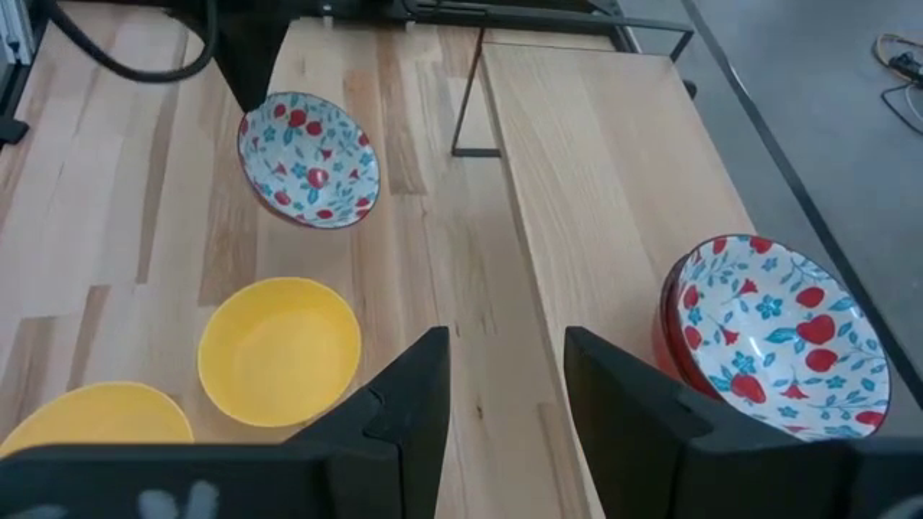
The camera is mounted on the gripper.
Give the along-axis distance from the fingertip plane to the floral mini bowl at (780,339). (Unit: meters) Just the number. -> 0.153
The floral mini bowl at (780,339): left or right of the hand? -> right
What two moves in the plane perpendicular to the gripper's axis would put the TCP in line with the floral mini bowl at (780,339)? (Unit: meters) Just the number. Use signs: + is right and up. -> [0.184, -0.088]
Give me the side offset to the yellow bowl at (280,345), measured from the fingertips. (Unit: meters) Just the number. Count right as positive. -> -0.165
